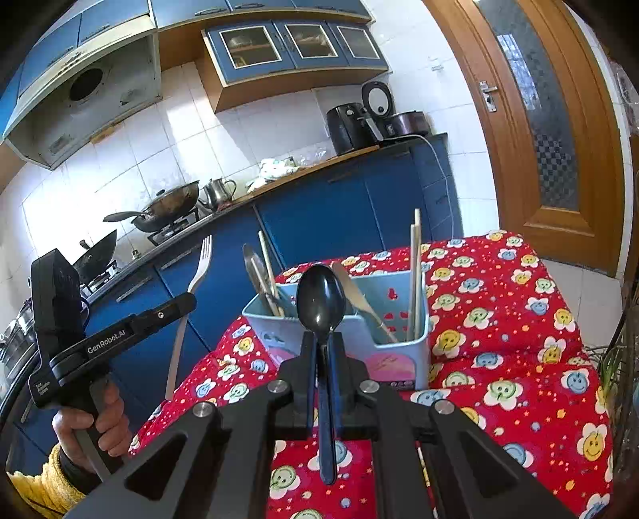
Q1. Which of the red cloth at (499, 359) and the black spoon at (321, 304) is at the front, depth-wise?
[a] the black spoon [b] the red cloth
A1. a

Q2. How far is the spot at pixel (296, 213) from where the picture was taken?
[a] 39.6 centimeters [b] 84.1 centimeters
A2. b

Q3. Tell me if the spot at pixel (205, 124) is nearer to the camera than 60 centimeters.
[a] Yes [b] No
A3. b

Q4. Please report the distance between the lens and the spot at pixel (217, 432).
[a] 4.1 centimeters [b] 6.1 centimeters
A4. b

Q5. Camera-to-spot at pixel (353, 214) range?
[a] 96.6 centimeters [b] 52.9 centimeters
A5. a

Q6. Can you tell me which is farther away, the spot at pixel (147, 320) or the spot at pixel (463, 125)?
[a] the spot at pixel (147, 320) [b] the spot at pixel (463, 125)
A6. b

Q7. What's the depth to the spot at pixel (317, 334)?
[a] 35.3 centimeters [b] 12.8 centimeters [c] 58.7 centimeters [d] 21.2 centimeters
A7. b

